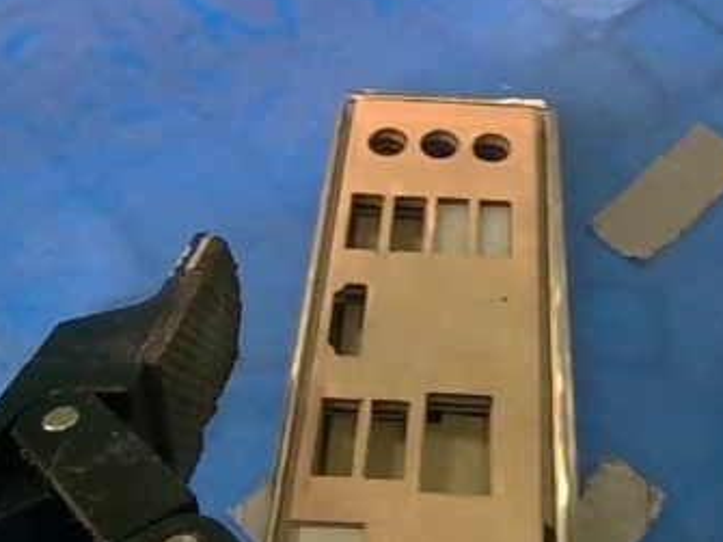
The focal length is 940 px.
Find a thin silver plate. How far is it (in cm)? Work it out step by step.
Pixel: (434, 361)
Edge pixels: (290, 378), (571, 364)
Size in pixels = √((571 − 290)² + (378 − 364)²) = 281 px
Physical size ≈ 5.0 cm
Depth = focal length × physical size ÷ size in pixels = 940 × 5.0 ÷ 281 = 16.7 cm
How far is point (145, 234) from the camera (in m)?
0.194
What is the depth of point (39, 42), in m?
0.228
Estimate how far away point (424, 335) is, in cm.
17.4
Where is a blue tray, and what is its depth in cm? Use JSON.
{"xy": [117, 57], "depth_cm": 22.8}
